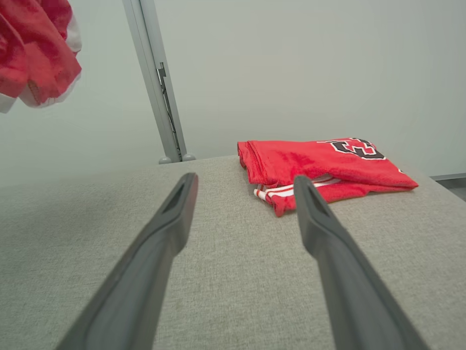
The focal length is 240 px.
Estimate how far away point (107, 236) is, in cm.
26.5
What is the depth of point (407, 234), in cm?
24.2
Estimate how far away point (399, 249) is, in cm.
22.7
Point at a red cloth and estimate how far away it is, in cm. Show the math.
Location: (350, 171)
Opposite edges: (248, 178), (406, 174)
Span in pixels = sqrt((406 - 248)**2 + (178 - 174)**2) = 158 px
True span ~ 20.6 cm
Distance from the camera = focal length * true span / span in pixels = 240 * 20.6 / 158 = 31.3 cm
